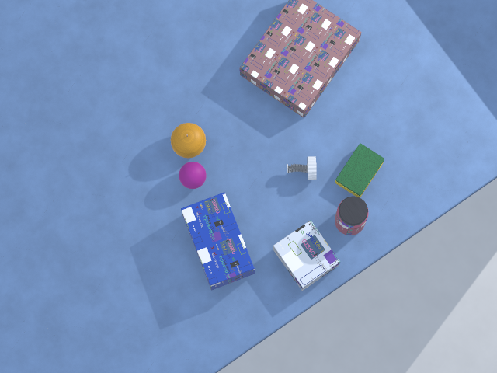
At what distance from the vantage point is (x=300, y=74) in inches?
111.39

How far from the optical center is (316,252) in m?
2.757

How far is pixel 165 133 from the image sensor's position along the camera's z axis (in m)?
2.860

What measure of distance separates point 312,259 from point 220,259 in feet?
0.610

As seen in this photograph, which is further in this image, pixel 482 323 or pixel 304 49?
pixel 482 323

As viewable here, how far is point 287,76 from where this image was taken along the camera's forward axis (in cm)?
282.8

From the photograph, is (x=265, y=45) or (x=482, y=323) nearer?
(x=265, y=45)

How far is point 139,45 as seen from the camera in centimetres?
290.3

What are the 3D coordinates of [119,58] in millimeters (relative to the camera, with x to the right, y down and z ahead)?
(-273, -272, 2897)

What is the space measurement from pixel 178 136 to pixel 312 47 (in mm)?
338

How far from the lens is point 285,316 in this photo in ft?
9.100

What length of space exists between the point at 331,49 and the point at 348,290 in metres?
0.801

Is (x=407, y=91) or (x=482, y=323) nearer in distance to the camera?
(x=407, y=91)

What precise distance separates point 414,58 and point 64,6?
2.484 feet

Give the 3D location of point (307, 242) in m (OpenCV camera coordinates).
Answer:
(0.119, 0.113, 2.761)

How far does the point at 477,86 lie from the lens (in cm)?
287.9

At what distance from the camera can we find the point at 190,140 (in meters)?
2.788
